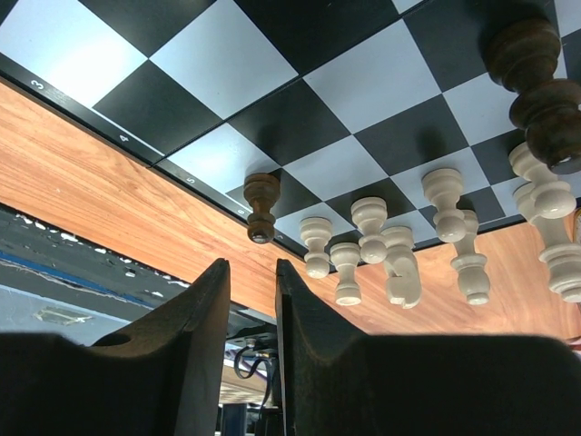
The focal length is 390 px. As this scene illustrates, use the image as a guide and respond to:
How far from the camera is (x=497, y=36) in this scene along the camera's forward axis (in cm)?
10.8

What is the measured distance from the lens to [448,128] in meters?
0.140

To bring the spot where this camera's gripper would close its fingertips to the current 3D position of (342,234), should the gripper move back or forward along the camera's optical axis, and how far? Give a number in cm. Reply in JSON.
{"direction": "forward", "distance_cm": 5.7}

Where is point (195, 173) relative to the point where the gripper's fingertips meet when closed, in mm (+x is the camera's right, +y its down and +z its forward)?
(-25, -37, 11)

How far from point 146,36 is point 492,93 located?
0.106 metres

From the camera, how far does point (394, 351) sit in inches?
1.30

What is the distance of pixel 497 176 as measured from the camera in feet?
0.542

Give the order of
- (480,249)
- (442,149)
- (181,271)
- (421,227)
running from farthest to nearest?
(181,271) → (480,249) → (421,227) → (442,149)

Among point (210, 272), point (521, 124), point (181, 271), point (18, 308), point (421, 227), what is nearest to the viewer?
point (521, 124)

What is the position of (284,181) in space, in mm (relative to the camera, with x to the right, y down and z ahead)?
(-3, -16, 165)

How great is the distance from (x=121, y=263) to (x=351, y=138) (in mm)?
208

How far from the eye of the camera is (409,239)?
19.8 cm

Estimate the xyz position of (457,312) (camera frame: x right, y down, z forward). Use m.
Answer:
(0.157, 0.089, 0.377)

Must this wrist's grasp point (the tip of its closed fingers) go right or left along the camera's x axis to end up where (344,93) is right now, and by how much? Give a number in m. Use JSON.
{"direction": "right", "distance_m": 0.032}

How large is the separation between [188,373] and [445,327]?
403mm

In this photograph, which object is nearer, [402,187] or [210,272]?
[210,272]

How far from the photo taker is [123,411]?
0.165ft

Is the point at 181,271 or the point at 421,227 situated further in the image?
the point at 181,271

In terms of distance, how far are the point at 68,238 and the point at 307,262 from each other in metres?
0.162

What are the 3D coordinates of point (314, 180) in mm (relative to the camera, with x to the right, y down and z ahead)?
(10, -16, 165)

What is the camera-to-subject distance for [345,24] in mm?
105

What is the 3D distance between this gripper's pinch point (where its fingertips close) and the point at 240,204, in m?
0.042

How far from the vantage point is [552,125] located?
3.61 inches

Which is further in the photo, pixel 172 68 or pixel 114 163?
pixel 114 163

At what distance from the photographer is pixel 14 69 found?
113mm

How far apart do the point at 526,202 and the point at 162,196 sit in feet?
0.558

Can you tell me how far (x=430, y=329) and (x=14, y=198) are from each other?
0.396 metres
